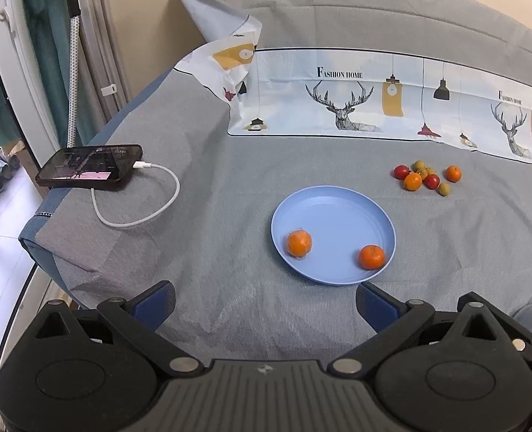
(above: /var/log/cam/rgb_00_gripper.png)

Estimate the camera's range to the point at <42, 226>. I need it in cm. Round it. 23 centimeters.
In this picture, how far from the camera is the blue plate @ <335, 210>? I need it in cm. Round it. 45 centimeters.
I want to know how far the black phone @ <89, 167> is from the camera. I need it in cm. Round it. 29 centimeters.
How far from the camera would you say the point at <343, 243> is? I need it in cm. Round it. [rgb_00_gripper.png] 41 centimeters.
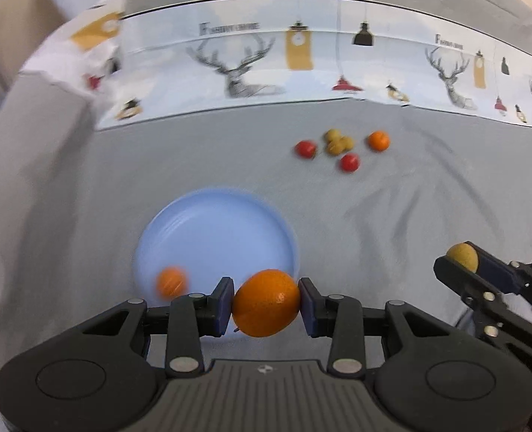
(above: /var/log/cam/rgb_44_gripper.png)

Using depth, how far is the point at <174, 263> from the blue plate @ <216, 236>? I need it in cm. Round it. 6 centimeters.
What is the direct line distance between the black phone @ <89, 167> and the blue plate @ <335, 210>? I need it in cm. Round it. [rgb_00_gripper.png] 38 centimeters.
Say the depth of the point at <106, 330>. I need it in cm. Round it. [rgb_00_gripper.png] 8 centimeters.
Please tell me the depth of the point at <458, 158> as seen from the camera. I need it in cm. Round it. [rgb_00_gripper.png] 56 centimeters.
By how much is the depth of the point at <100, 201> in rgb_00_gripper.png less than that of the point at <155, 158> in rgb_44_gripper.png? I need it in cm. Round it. 15 centimeters.
